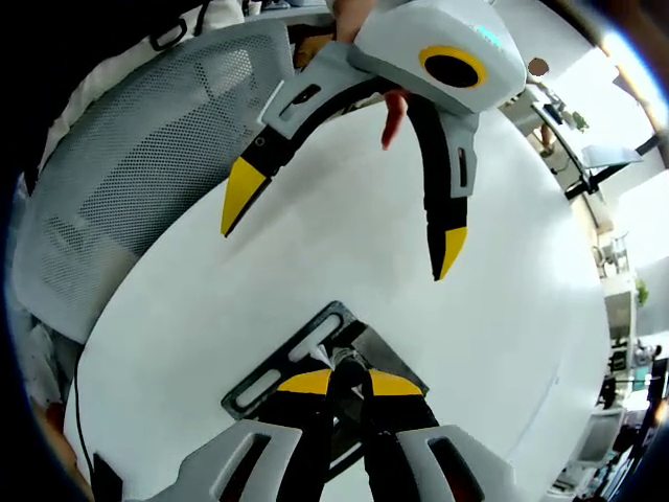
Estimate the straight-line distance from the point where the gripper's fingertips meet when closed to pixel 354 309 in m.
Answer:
0.08

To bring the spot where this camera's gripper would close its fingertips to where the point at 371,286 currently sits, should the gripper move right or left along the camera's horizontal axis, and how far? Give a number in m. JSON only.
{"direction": "right", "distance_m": 0.022}

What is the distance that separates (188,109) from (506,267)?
0.45 m

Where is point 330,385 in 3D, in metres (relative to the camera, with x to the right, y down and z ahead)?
(-0.006, 0.055, 0.090)

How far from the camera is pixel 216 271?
0.18m

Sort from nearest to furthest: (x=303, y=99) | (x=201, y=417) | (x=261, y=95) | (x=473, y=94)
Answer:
(x=473, y=94) < (x=303, y=99) < (x=201, y=417) < (x=261, y=95)

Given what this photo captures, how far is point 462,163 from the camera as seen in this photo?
130 mm

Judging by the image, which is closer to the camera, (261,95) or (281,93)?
(281,93)

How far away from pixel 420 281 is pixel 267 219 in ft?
0.55

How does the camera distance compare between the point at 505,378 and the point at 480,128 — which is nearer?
the point at 505,378

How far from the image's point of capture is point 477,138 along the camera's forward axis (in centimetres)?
31.7

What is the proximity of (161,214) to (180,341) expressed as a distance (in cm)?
15.6

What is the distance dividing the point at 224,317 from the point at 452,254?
20.3cm

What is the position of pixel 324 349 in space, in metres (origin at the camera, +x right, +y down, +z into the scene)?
(-0.015, 0.063, 0.156)

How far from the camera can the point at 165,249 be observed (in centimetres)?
17.7

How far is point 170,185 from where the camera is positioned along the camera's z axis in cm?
19.0

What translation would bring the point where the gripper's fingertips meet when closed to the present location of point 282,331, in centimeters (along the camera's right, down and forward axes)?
(-5.9, -0.3, 6.0)

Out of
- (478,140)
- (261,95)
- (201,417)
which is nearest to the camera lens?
(201,417)

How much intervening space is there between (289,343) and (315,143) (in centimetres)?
22.2

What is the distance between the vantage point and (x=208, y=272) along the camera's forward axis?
0.18 meters

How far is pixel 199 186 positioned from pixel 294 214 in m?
0.14

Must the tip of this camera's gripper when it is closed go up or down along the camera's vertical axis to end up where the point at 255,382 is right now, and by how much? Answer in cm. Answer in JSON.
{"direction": "down", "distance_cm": 4.2}

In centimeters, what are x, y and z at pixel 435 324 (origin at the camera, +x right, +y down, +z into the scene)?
(9.6, 6.3, 21.5)

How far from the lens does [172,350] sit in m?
0.16

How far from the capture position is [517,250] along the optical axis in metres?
0.27

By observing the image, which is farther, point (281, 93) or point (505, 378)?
point (505, 378)

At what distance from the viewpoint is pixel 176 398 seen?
5.69 inches
